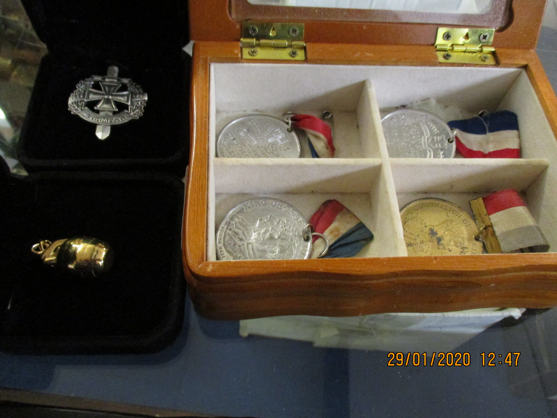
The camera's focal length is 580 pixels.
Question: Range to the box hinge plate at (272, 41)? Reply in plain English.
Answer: It's about 0.210 metres away.

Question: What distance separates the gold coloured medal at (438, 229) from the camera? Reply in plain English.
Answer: 0.212 metres or so.

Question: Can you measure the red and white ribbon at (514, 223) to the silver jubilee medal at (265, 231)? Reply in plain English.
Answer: The distance is about 0.087 metres.

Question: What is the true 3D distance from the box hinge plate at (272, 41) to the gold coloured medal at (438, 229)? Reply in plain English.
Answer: roughly 0.091 metres

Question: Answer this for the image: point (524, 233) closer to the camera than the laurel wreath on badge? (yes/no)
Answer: Yes.

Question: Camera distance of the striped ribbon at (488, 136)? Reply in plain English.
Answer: It's roughly 0.224 metres from the lens.

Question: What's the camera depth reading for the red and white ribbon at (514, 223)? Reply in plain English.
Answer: 0.203 metres or so.

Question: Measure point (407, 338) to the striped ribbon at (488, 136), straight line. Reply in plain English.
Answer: About 0.083 metres.

